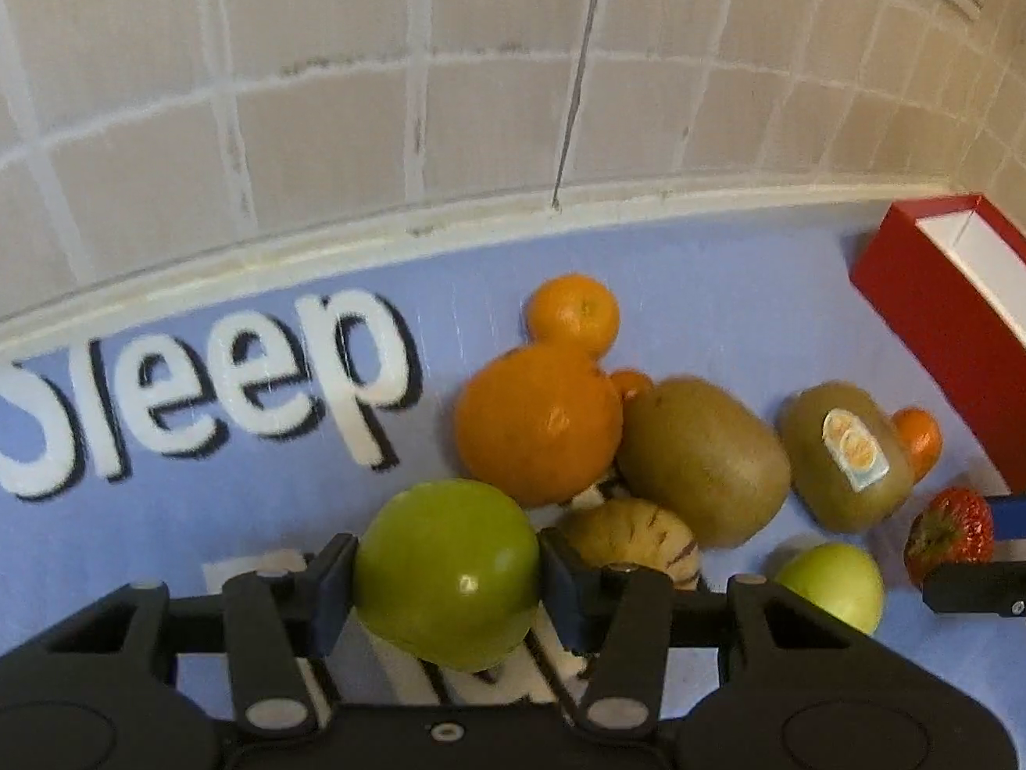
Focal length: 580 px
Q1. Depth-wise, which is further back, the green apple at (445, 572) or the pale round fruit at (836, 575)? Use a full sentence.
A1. Comparing the green apple at (445, 572) with the pale round fruit at (836, 575), the object at greater depth is the pale round fruit.

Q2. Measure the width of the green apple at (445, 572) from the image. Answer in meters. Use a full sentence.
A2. A gripper closing on the green apple at (445, 572) needs an opening of about 0.04m.

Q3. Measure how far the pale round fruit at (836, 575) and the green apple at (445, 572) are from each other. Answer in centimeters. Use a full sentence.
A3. A straight line from the pale round fruit at (836, 575) to the green apple at (445, 572) would be 14cm long.

